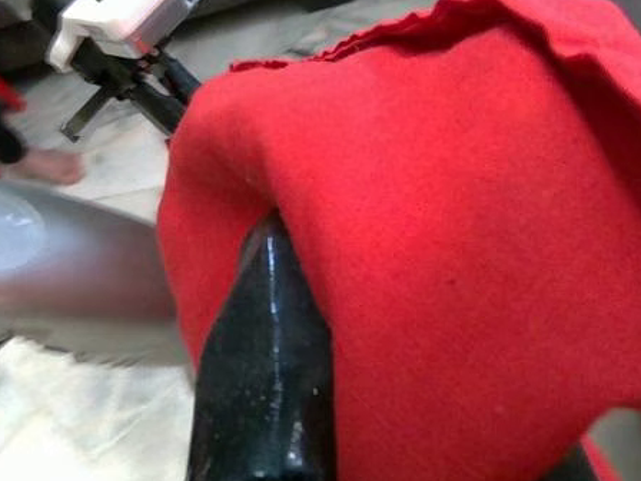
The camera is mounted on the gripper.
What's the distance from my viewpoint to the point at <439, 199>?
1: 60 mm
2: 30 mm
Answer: 1: 60 mm
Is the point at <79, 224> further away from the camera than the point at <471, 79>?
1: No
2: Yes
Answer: 2: Yes
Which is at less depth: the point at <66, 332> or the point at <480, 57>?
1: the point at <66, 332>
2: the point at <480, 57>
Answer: 2: the point at <480, 57>
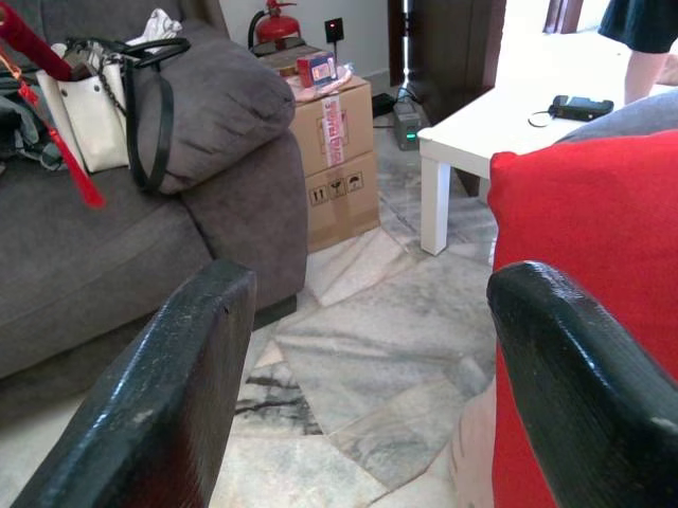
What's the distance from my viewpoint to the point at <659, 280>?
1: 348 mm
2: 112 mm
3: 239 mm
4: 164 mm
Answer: 3: 239 mm
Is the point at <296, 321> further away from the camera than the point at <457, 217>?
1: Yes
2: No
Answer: 2: No
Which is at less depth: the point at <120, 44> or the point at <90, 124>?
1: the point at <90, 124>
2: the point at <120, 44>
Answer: 1: the point at <90, 124>
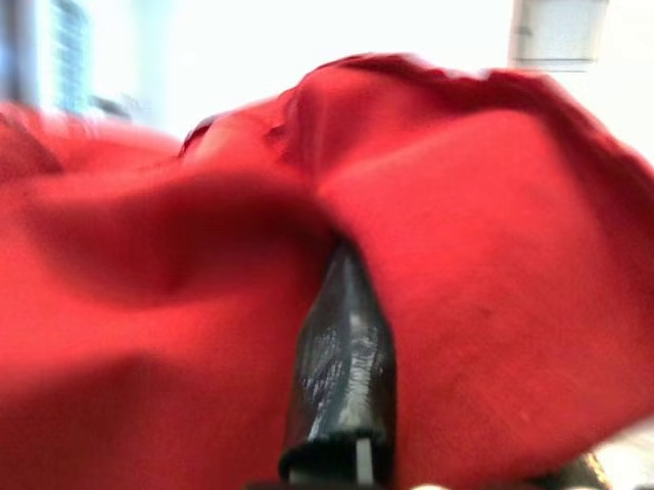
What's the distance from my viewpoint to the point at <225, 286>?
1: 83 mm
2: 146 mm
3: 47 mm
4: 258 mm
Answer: 1: 83 mm
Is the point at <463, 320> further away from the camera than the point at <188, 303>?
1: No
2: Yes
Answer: 1: No
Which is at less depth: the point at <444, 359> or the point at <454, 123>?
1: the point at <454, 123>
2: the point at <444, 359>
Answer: 2: the point at <444, 359>
